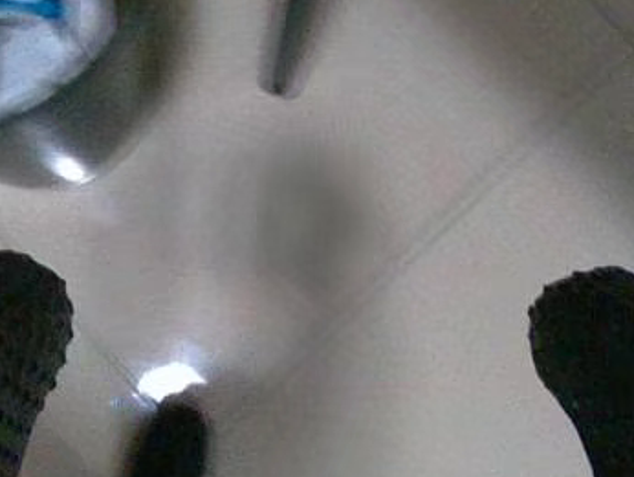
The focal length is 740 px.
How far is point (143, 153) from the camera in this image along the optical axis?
2.016 ft

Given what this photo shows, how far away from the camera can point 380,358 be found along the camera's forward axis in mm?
641

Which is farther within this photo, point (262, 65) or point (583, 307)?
point (262, 65)

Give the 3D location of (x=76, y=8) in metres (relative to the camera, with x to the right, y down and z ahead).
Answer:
(-0.187, -0.178, 0.558)

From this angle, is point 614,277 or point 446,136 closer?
point 614,277

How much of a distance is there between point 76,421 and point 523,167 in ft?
1.457

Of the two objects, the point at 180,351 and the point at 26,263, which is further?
the point at 180,351

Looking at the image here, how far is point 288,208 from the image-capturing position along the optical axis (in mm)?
642

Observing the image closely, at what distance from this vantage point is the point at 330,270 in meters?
0.644

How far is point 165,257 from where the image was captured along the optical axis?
626 millimetres

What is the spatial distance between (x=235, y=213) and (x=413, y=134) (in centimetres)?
17.1

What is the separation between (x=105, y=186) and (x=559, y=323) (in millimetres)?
552

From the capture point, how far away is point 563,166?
0.673 metres

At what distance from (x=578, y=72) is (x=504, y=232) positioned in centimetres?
16.1

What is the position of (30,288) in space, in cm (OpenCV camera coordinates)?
(-3.5, 0.6, 8.8)

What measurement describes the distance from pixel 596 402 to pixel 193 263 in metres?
0.555

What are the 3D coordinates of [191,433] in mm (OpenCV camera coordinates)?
(-105, 162, 611)

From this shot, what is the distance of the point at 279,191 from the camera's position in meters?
0.641

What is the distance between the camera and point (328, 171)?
0.647 metres

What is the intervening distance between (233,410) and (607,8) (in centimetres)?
49.4

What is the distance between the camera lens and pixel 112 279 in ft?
2.031
